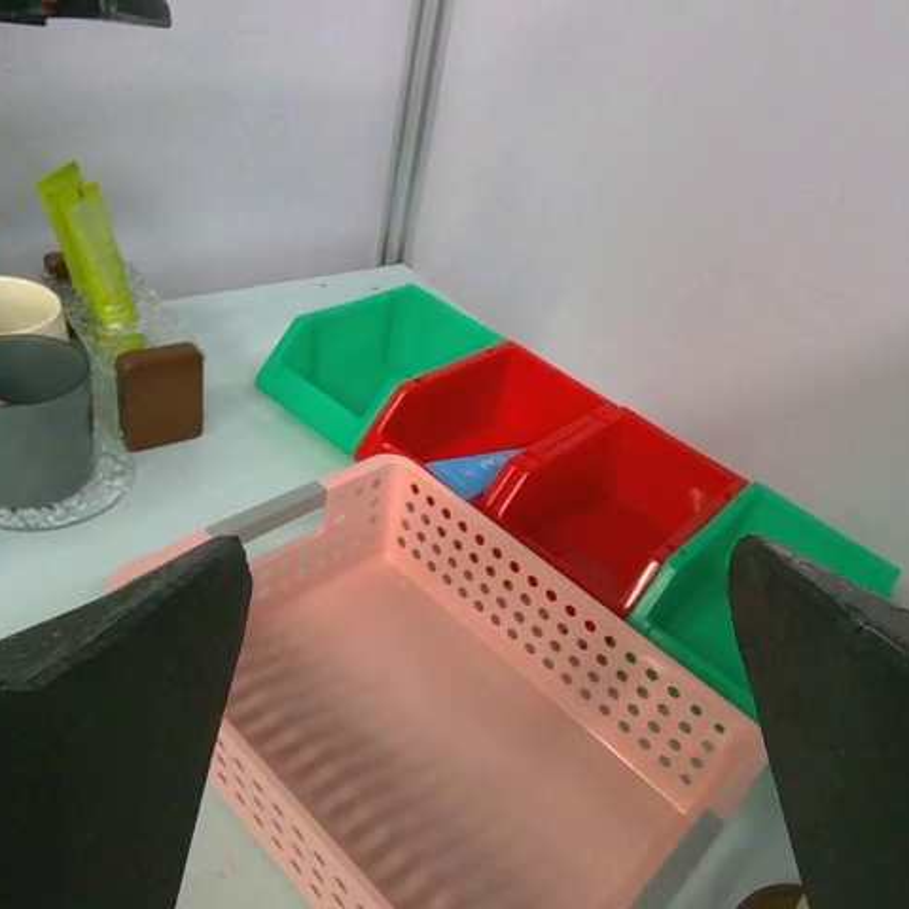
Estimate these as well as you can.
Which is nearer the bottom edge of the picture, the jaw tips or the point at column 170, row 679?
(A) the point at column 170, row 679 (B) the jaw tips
A
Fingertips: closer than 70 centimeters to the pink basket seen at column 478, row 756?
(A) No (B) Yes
B
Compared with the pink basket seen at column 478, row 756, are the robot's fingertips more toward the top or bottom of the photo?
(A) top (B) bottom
A
